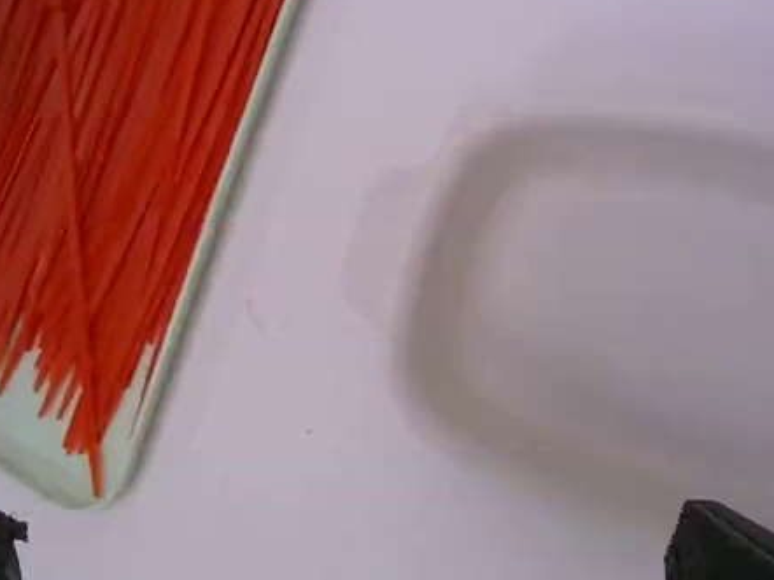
Looking at the image, the white dish located at x=640, y=304 is positioned relative to the pale green tray located at x=9, y=435 in this vertical direction: up.
The pale green tray located at x=9, y=435, when compared with the white dish located at x=640, y=304 in the photo, sits on the left.
